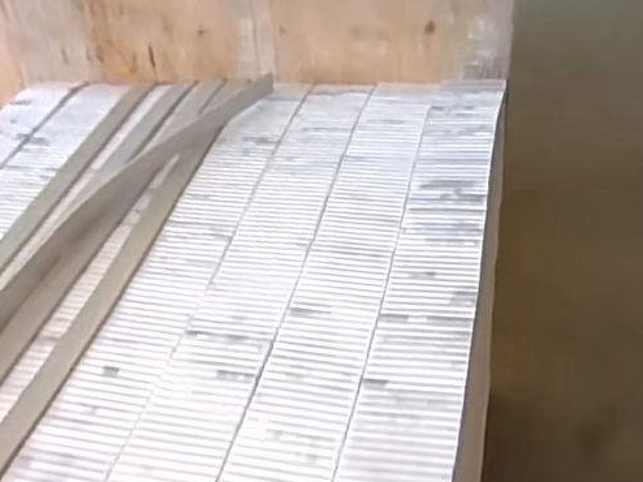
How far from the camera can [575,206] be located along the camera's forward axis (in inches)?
87.23

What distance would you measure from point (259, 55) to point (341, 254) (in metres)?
0.520

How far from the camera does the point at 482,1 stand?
1.171 m

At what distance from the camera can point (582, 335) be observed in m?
1.977

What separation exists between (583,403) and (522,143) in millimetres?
923

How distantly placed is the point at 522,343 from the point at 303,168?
1180 millimetres

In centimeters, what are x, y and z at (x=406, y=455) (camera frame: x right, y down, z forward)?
(7.7, 19.4, 67.0)

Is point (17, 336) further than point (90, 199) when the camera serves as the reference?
No

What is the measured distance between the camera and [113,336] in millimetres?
848

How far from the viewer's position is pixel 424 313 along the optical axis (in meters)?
0.806

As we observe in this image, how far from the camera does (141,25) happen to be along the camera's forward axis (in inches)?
52.29

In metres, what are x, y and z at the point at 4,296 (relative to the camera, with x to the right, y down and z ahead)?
(-0.380, 0.067, 0.911)

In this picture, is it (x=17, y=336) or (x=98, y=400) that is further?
(x=17, y=336)

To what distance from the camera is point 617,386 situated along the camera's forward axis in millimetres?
1860

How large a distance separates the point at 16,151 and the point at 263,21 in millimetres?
451

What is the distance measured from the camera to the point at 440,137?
1080 mm

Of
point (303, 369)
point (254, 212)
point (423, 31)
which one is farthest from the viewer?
point (423, 31)

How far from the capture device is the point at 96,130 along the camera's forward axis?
1.254 metres

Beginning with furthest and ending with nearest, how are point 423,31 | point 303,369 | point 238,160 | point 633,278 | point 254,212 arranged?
point 633,278 → point 423,31 → point 238,160 → point 254,212 → point 303,369

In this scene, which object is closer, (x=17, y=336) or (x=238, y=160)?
(x=17, y=336)

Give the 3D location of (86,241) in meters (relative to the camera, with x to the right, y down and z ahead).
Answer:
(-0.304, 0.002, 0.983)

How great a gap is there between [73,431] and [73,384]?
0.061 metres
